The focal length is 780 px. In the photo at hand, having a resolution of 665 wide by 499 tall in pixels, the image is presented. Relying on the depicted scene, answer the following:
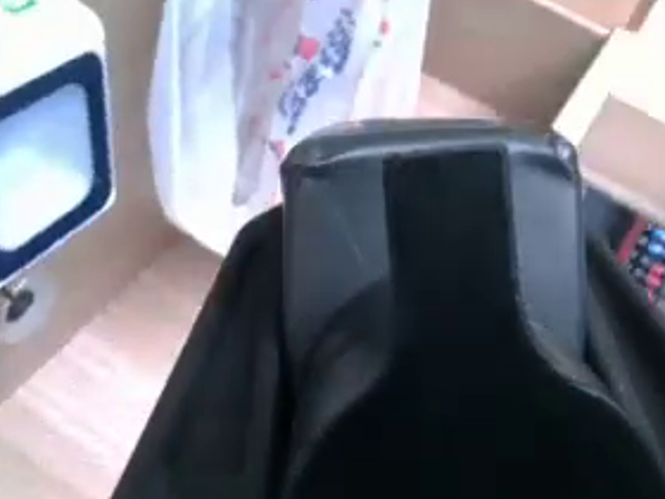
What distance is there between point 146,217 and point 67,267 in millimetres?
87

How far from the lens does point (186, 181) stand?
509 mm

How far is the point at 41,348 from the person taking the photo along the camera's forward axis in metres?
0.56

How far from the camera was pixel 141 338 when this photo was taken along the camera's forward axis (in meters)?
0.62

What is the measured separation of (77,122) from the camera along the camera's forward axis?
34.6cm

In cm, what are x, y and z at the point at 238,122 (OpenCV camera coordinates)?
(-7.4, -9.9, 60.8)

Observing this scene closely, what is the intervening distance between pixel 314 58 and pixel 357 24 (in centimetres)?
4.4

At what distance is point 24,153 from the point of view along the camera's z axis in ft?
1.07

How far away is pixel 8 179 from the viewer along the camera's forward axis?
327mm

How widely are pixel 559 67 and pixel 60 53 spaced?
641 mm

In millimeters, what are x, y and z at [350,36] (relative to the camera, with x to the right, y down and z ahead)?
(13, -154, 564)

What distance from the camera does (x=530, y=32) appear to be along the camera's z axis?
0.83 metres

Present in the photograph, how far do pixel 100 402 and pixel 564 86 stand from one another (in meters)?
0.59

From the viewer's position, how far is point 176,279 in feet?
2.17

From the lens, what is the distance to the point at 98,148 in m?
0.37

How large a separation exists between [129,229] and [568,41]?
1.673 ft

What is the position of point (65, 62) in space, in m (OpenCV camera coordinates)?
(-0.112, -0.078, 0.324)
